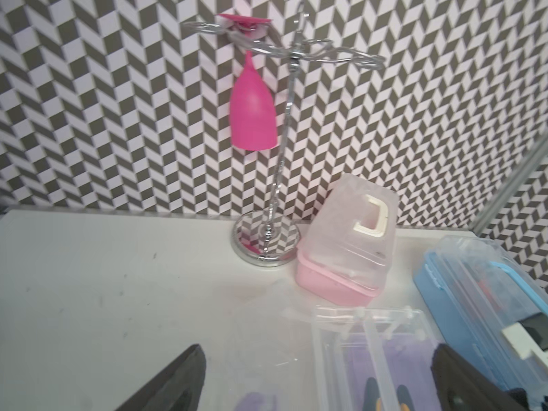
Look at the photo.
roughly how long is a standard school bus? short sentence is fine a full-size school bus is usually about 35 to 40 feet long.
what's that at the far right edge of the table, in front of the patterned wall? it's a blue plastic box with a clear lid.
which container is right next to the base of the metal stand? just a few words the one with the pink bottom
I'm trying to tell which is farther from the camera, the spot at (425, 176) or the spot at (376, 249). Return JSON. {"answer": "spot at (425, 176)"}
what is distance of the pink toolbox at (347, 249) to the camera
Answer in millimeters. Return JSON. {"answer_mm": 347}
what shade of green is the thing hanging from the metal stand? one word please pink
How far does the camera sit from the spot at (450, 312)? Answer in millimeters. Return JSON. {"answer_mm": 368}
